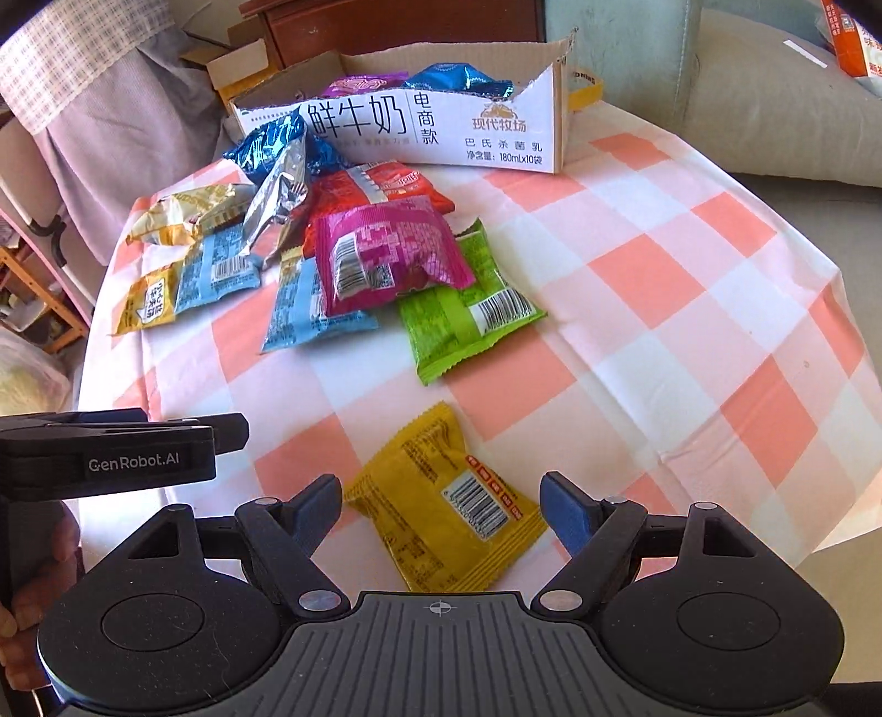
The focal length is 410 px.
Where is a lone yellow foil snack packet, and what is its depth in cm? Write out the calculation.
Position in the image: (447, 508)
Edges: (391, 557), (490, 468)
Apparent size = sqrt((490 - 391)^2 + (557 - 468)^2) = 133 px
Actual size ≈ 5.8 cm
Depth = focal length * actual size / apparent size = 410 * 5.8 / 133 = 17.9 cm
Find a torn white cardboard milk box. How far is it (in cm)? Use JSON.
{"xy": [485, 127], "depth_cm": 24.0}
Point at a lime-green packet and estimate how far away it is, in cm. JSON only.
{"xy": [469, 315], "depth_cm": 20.3}
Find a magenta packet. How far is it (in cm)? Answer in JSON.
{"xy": [386, 254], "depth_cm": 19.1}
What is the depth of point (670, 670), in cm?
3.8
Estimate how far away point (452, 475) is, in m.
0.174
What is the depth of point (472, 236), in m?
0.224
